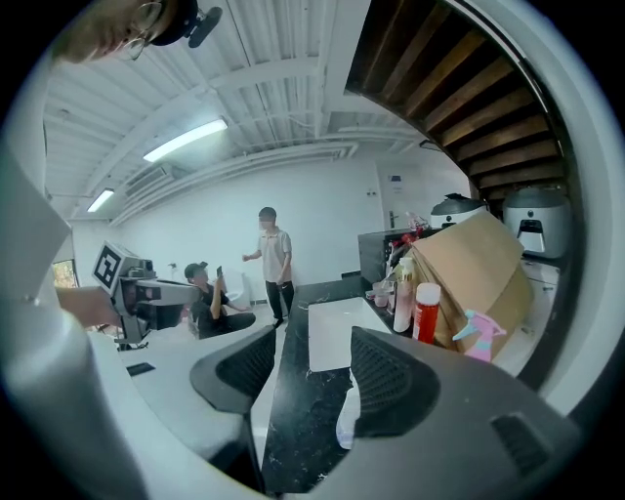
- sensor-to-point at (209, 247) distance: 2.53 m
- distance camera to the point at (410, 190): 2.72 m
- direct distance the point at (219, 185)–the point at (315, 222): 2.03 m
